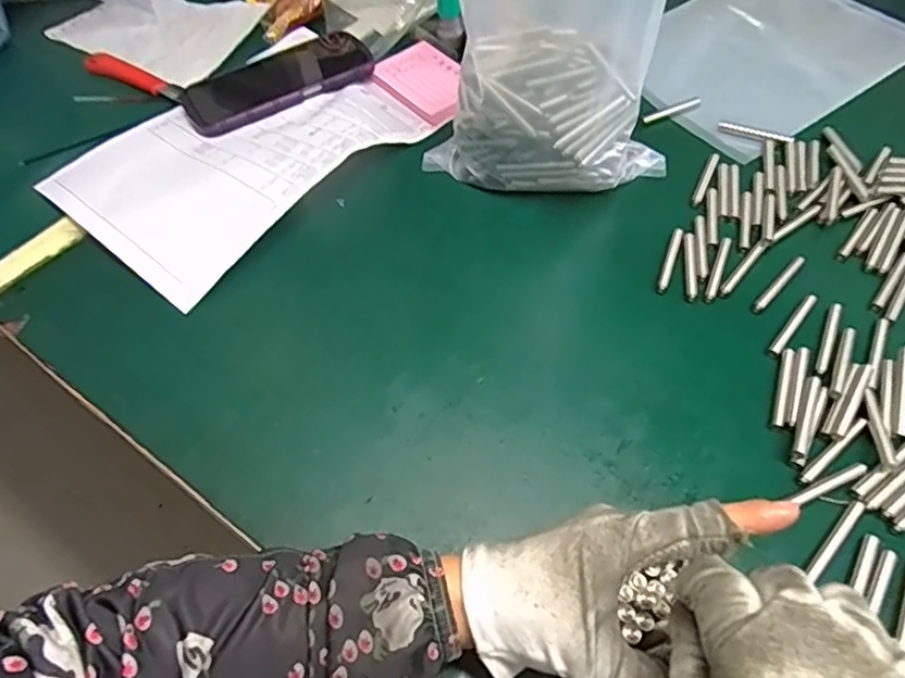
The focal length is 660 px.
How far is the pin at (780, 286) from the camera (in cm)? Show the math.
Endpoints: (803, 257), (753, 312)
True size: about 5.0 cm
Size in pixels = sqrt((803 - 753)^2 + (312 - 257)^2) = 74 px
Depth = focal length * true size / size in pixels = 660 * 5.0 / 74 = 44.6 cm
